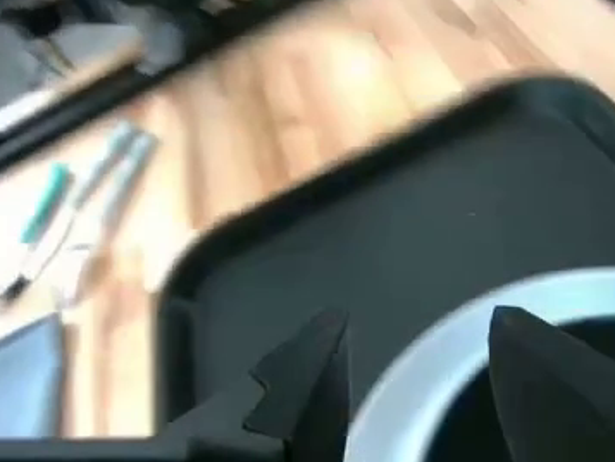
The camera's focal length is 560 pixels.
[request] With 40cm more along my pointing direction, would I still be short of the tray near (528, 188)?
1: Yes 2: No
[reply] 2
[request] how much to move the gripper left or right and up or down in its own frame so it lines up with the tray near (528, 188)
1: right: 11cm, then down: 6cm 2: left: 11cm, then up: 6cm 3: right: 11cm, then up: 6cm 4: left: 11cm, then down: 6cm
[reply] 1
